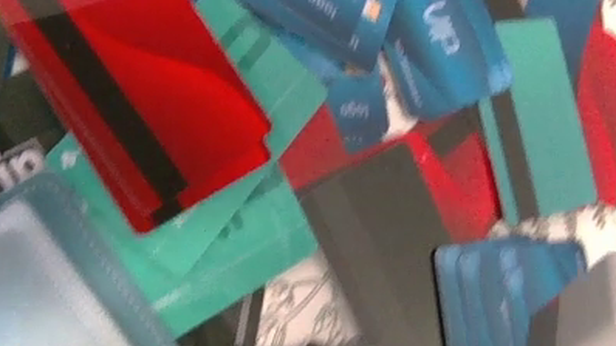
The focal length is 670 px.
- Is a small leftward camera yaw a good way to centre the teal card at (531, 111)?
= no
- In a left-right mirrored copy of this photo, which side shows the teal card at (531, 111), left or right?
= left
